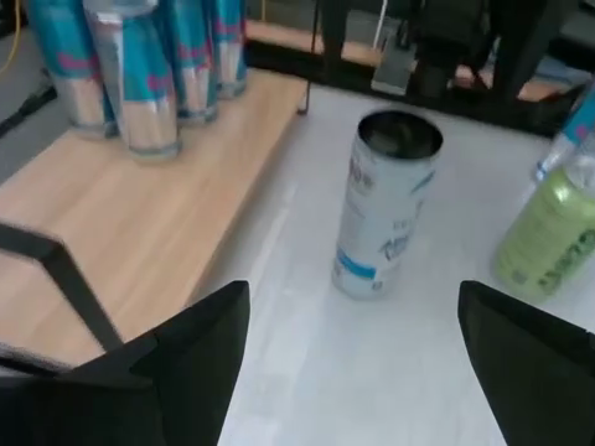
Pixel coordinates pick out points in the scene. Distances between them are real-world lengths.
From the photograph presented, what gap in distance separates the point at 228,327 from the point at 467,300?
58 millimetres

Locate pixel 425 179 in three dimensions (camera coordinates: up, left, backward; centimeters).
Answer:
(2.7, -7.9, -24.4)

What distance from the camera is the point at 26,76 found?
213.6 centimetres

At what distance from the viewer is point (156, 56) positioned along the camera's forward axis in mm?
316

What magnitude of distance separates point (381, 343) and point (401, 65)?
46.1 centimetres

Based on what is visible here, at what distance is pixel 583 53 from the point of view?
0.68 metres

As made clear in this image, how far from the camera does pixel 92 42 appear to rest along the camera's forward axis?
32.4 cm

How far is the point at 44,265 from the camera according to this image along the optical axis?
0.466ft

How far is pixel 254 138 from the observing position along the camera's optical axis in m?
0.41

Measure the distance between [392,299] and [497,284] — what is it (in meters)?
0.11

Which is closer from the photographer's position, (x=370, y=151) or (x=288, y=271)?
(x=370, y=151)

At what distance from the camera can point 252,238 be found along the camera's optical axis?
0.38 metres

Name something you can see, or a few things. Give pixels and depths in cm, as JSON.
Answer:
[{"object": "can", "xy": [386, 203], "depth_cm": 25.5}]

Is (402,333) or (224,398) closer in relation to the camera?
(224,398)

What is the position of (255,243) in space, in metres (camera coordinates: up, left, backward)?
(-0.019, 0.038, -0.377)

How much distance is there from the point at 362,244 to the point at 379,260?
0.069ft

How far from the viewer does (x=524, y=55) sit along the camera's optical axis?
0.17 m

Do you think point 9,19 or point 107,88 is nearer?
point 107,88
